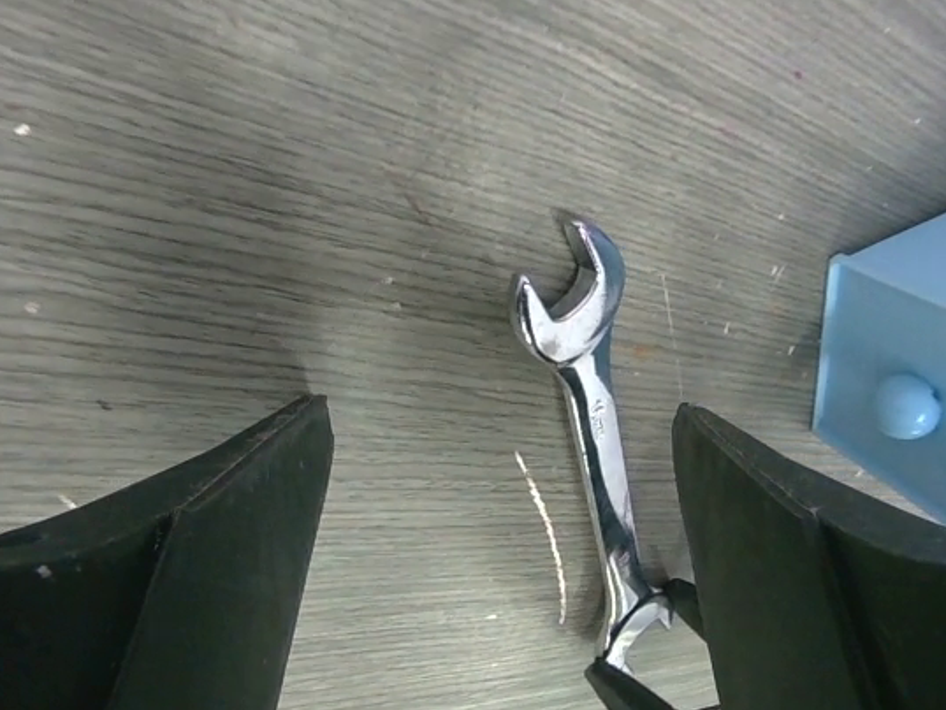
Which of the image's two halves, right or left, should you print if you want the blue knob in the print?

right

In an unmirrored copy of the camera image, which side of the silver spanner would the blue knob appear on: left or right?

right

